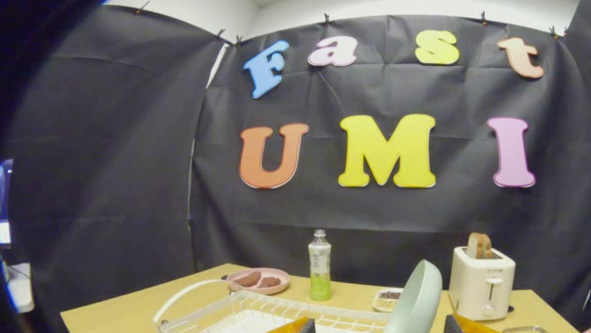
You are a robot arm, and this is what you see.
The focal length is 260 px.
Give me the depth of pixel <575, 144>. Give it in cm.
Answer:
~54.7 cm
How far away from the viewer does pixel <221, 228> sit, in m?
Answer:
~1.088 m
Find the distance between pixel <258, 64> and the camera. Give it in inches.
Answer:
~47.6 in
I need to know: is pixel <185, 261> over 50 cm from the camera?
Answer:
Yes
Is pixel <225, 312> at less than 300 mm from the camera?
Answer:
No
